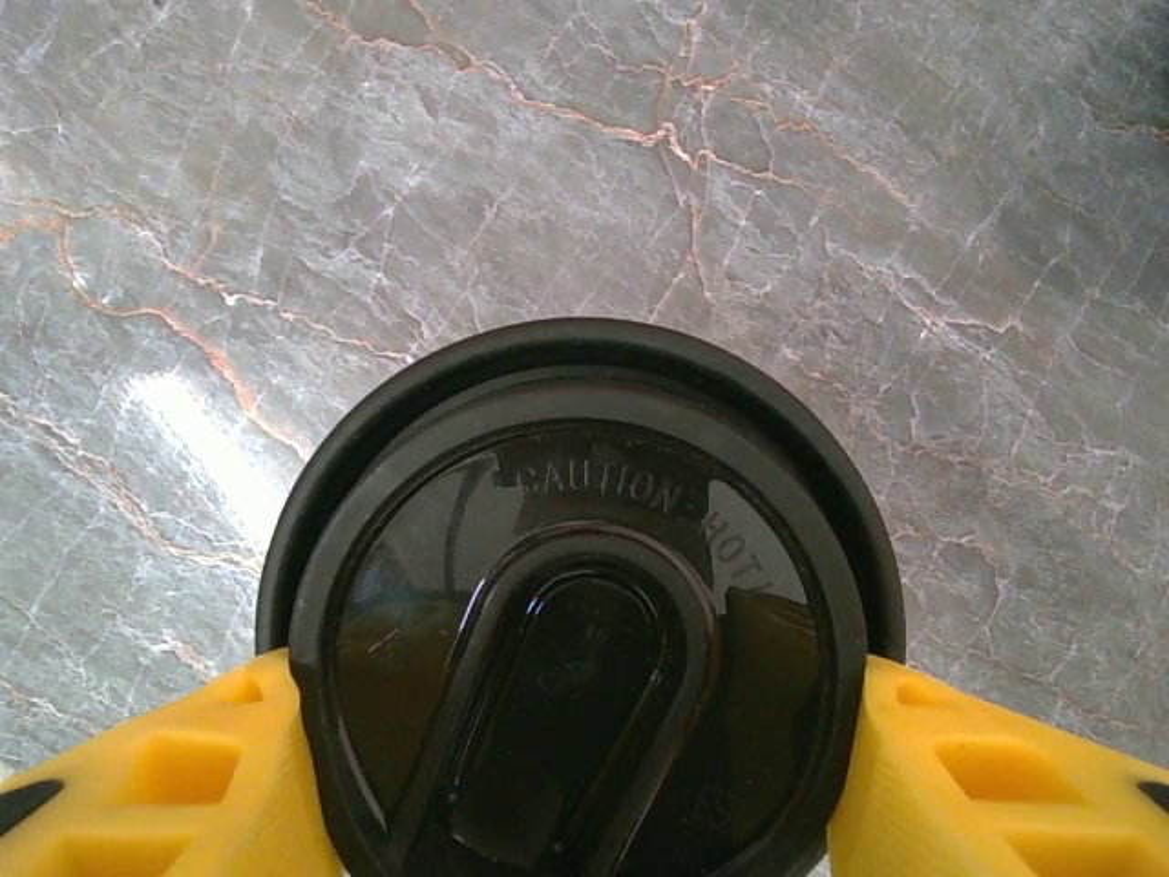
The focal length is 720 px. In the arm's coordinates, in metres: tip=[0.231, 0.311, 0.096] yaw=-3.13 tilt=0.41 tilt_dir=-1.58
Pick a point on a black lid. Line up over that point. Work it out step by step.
Black lid: pixel (581, 570)
Spot straight below the gripper: (594, 701)
Gap right in the image: about -0.002 m
Gap up in the image: about 0.020 m
Image right, in the arm's axes = (cos(yaw), sin(yaw)) = (cos(-3.13), sin(-3.13)) = (-1.000, -0.012)
Image up, in the arm's axes = (-sin(yaw), cos(yaw)) = (0.012, -1.000)
Move = gap right * image right + gap up * image up = -0.002 * (-1.000, -0.012) + 0.020 * (0.012, -1.000) = (0.002, -0.020) m
New position = tip + move = (0.231, 0.311) + (0.002, -0.020) = (0.233, 0.291) m
Length of the move = sqrt(0.002^2 + (-0.020)^2) = 0.02010 m
Lined up before the move (within 0.02 m)? 0.02010 >= 0.02, so no
